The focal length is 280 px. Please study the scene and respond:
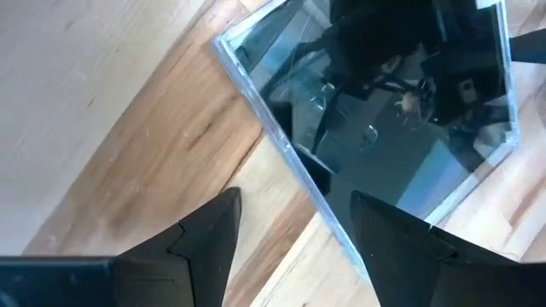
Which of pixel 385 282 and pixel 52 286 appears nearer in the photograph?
pixel 52 286

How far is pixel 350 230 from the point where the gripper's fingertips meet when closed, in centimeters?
3.4

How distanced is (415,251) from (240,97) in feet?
0.22

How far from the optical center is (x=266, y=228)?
109 mm

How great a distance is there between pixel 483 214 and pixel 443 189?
43mm

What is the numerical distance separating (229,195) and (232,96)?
0.110 feet

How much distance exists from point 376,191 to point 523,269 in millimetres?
89

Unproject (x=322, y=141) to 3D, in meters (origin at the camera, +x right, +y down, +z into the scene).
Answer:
(0.019, -0.006, 0.111)

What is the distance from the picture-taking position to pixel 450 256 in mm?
58

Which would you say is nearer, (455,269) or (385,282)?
(455,269)

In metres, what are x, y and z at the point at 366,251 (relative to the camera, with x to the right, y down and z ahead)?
(0.030, 0.032, 0.091)

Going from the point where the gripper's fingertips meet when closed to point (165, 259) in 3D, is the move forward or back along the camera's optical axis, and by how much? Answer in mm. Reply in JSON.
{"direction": "back", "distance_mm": 53}

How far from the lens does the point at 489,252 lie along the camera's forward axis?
2.40 inches

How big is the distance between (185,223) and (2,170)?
1.92 inches

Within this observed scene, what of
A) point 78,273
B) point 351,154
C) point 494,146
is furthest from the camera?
point 494,146

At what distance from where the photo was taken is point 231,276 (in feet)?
0.36

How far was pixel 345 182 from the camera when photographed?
0.12 metres

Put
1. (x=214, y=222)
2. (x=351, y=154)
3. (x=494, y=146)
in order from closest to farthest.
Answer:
(x=214, y=222) < (x=351, y=154) < (x=494, y=146)

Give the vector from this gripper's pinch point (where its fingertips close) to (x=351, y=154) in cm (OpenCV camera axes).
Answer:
(2.3, -2.0, 0.9)

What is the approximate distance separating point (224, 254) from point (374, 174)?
76 mm

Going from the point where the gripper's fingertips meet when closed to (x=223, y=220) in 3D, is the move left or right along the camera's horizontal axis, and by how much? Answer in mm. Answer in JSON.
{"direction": "left", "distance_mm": 26}

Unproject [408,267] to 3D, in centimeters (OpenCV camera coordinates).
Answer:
(3.3, 2.8, 6.8)

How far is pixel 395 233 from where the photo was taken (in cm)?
7.3

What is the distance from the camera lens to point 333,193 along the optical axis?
11.9 cm

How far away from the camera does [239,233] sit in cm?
10.5

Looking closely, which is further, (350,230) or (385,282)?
(350,230)

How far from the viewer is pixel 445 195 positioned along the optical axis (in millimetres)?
147
